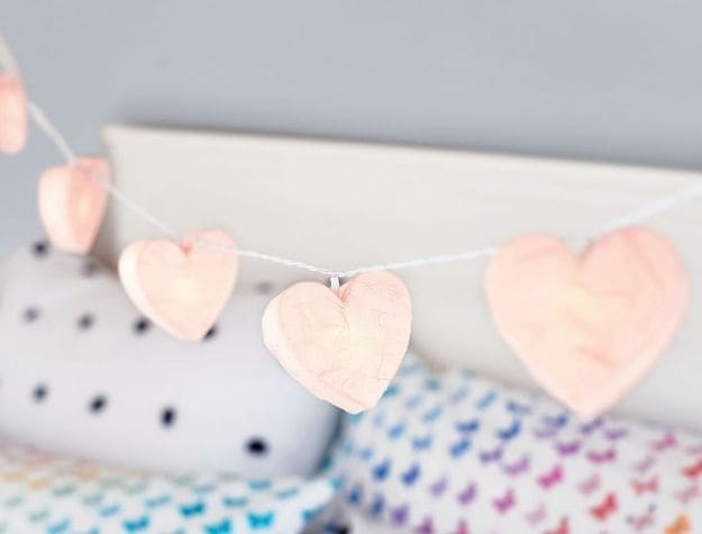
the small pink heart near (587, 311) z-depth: 22.6 in
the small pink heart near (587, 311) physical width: 2.7 in
